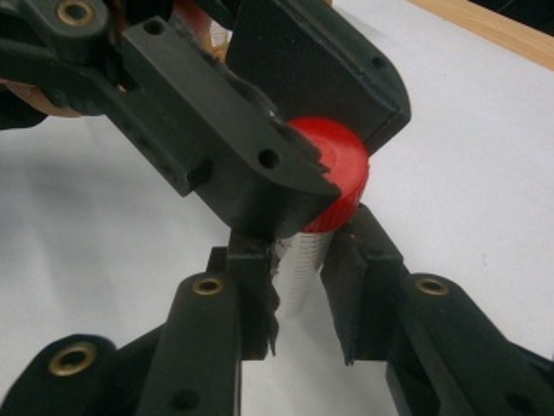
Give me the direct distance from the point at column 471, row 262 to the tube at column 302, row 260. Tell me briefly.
It comes to 18.4 centimeters.
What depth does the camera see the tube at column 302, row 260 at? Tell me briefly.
About 9.4 centimeters from the camera.
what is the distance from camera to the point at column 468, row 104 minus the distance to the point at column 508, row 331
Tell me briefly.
About 12.3 centimeters.
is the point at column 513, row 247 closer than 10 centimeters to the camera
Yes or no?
No.
